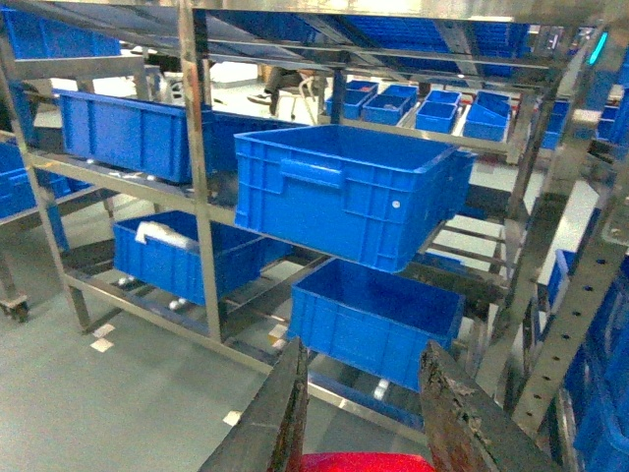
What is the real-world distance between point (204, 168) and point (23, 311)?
115.5 cm

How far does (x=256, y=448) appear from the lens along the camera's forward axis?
0.211 feet

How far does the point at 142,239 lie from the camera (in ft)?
4.07

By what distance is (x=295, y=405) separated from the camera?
0.267 feet

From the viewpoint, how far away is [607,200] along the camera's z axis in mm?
551

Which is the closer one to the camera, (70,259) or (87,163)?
(87,163)

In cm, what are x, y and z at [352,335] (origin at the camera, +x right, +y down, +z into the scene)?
(8.5, 21.9, 100.4)

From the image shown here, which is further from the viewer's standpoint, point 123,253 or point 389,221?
point 123,253

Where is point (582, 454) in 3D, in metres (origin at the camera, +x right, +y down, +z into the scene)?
(0.502, 0.389, 0.748)

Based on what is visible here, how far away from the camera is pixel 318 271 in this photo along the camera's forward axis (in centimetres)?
118.8

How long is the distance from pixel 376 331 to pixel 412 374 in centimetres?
13.3

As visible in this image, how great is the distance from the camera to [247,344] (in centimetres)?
107.7

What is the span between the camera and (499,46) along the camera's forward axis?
81.1 centimetres

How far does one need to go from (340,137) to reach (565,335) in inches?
25.86

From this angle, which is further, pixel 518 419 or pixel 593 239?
pixel 518 419

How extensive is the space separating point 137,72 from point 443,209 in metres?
1.48

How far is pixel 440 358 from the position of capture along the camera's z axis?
0.09 meters
